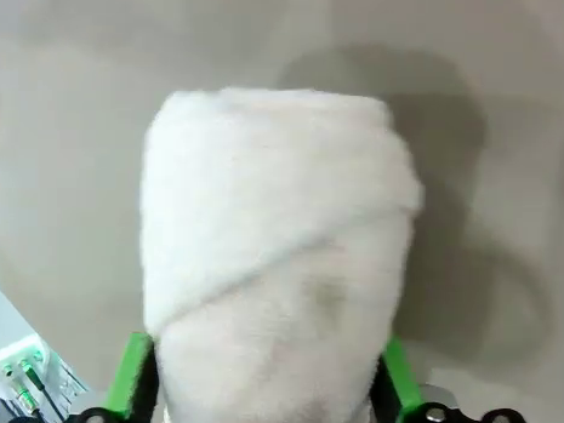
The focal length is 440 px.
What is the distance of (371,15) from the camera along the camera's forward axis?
14.5cm

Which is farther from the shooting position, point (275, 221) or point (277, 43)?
point (277, 43)

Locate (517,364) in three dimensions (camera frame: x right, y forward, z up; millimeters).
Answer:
(83, 132, -52)

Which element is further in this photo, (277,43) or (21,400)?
(21,400)

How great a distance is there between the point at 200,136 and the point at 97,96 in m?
0.144

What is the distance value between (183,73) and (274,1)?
5.4 cm

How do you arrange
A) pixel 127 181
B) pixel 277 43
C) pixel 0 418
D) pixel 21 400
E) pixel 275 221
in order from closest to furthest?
pixel 275 221, pixel 277 43, pixel 127 181, pixel 21 400, pixel 0 418

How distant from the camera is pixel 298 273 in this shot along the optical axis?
0.351 ft

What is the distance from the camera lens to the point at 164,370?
0.386 feet

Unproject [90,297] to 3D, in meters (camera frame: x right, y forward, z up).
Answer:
(-0.119, 0.252, -0.052)

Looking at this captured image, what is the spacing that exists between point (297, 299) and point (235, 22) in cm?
12.3

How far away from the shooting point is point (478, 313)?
0.138 meters

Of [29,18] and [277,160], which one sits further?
[29,18]

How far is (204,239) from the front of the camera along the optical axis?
0.111 metres

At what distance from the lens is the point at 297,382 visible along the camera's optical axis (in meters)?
0.107

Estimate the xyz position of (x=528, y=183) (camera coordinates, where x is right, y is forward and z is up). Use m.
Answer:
(0.078, 0.126, 0.010)

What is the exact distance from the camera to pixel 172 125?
11.9 centimetres

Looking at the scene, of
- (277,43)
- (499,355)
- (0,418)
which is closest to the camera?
(499,355)

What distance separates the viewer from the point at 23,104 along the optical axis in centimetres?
27.0

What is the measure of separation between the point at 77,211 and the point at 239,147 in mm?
177

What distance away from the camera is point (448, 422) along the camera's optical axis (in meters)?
0.090

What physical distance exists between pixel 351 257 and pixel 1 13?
1.138 ft

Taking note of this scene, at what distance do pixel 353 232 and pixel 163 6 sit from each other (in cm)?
15.4
